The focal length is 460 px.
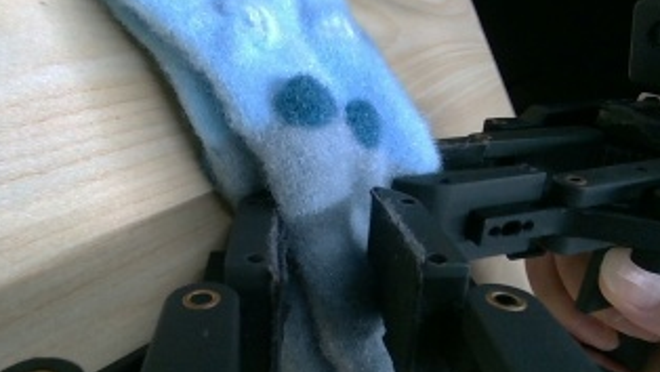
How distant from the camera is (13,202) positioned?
68 mm

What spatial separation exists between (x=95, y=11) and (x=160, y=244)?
0.165 feet

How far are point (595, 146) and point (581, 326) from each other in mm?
69

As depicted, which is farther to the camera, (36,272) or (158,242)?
(158,242)

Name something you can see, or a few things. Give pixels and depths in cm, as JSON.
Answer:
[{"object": "glove", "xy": [282, 74], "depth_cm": 9.3}]

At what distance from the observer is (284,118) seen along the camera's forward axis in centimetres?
8.9

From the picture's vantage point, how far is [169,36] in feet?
0.275

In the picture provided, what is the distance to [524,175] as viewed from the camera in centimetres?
12.4

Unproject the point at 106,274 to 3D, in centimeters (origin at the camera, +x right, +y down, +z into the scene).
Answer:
(-4.0, 1.6, 7.8)

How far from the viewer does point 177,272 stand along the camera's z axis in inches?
3.55

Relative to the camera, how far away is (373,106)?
108mm

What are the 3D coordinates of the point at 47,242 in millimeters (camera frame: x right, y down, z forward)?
(-47, 9, 71)

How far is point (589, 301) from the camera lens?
0.158 m

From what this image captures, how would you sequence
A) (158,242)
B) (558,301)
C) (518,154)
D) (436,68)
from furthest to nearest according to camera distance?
1. (436,68)
2. (558,301)
3. (518,154)
4. (158,242)

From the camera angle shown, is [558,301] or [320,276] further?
[558,301]

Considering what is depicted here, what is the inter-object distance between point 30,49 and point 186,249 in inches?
1.87

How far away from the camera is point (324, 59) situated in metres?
0.107
